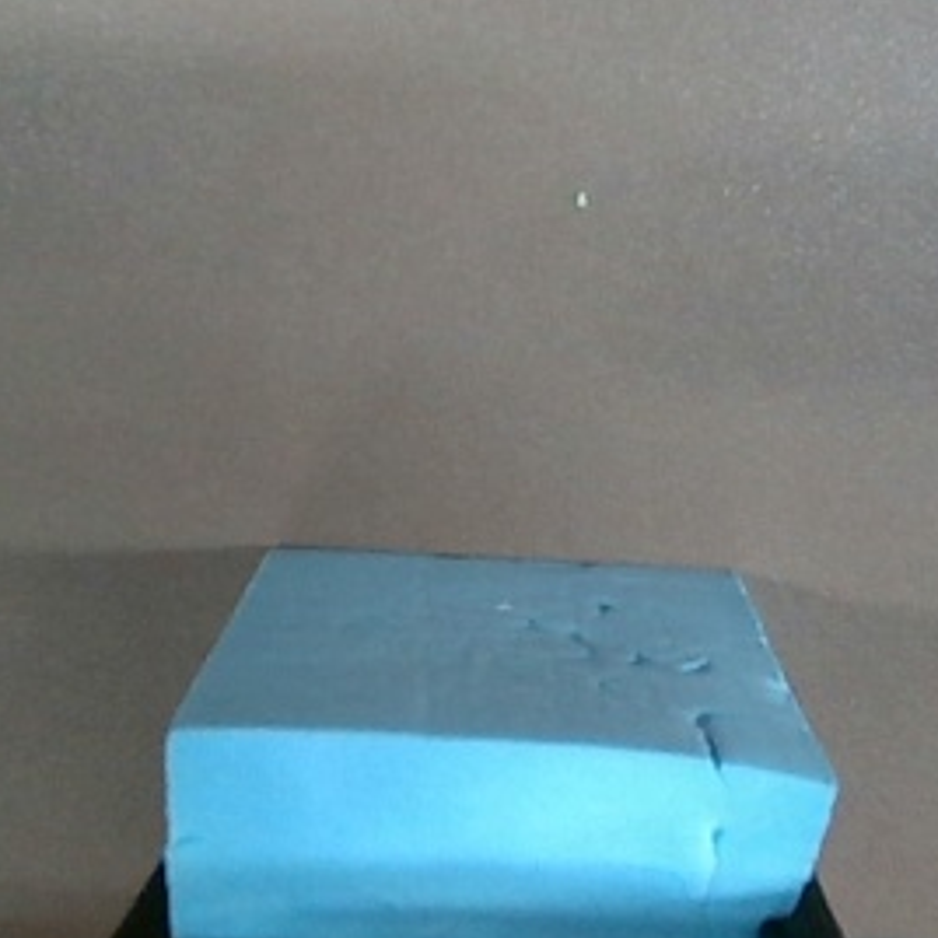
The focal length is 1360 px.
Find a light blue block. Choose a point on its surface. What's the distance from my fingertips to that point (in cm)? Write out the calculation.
Where the fingertips would meet: at (489, 866), depth ≈ 16.4 cm
Light blue block: at (495, 806), depth ≈ 12.0 cm
Forward = object depth - fingertip depth = 12.0 - 16.4 = -4.4 cm
Right of the fingertips ≈ 0.3 cm
Down from the fingertips ≈ -2.1 cm
Total distance = √(forward² + right² + down²) = √((-4.4)² + 0.3² + (-2.1)²) = 4.9 cm
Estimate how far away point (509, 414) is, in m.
0.176
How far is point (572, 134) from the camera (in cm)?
16.9
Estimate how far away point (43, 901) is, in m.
0.185
